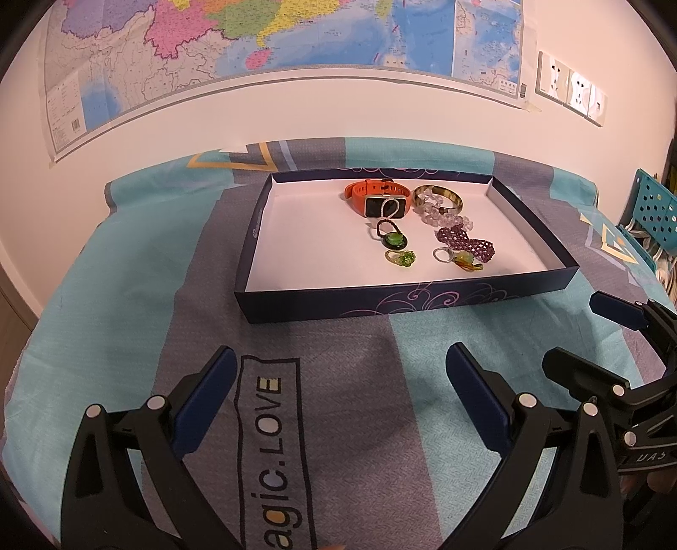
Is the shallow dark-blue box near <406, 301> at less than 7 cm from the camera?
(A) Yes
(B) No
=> (B) No
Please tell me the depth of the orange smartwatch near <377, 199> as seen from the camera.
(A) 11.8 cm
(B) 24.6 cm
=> (B) 24.6 cm
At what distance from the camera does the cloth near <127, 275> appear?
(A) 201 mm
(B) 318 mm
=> (A) 201 mm
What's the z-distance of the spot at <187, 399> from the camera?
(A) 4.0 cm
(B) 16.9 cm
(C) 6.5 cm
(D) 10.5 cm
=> (C) 6.5 cm
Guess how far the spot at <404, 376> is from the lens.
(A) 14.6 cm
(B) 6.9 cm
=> (A) 14.6 cm
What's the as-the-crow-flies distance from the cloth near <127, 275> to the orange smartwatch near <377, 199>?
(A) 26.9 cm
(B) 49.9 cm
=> (A) 26.9 cm
